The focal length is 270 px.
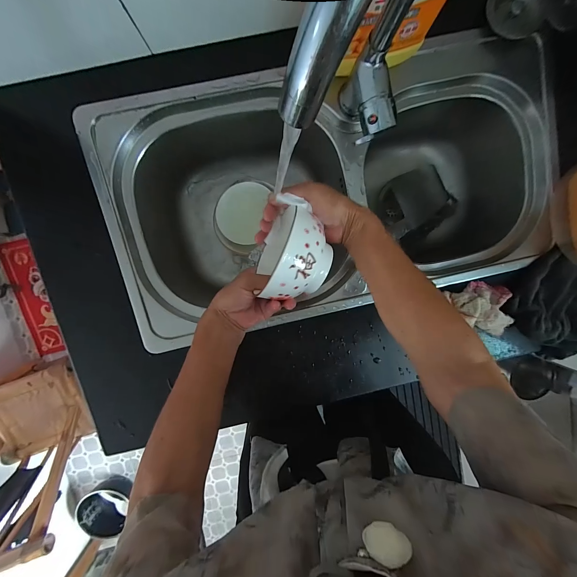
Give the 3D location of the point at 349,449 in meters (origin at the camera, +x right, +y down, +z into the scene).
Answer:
(0.092, 0.242, 0.401)

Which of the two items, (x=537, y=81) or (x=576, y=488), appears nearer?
(x=576, y=488)

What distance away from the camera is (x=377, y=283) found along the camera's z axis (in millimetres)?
341

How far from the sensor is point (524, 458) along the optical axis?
0.196m

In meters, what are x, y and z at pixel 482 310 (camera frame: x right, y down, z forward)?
(0.312, 0.036, 0.429)

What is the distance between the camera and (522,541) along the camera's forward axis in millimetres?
158

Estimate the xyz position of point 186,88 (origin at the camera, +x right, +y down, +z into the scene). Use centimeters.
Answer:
(-14.7, -28.9, 39.7)

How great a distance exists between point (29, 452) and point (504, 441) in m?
1.428

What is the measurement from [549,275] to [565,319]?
0.078 metres

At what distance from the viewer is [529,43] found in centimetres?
41.3

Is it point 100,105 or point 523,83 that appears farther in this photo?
point 523,83

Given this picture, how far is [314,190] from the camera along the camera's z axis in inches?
13.11

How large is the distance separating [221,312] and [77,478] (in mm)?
1558

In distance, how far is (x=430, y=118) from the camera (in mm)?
592

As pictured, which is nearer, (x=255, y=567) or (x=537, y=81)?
(x=255, y=567)

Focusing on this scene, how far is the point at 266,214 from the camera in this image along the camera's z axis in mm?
364

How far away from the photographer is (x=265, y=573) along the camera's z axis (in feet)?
0.665

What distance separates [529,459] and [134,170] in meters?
0.561

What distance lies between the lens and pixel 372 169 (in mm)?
583

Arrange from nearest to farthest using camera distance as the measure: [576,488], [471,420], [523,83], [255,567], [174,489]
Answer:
1. [576,488]
2. [255,567]
3. [471,420]
4. [174,489]
5. [523,83]

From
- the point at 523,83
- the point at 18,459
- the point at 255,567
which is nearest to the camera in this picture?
the point at 255,567

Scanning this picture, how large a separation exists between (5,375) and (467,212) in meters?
1.713

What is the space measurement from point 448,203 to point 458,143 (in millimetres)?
121
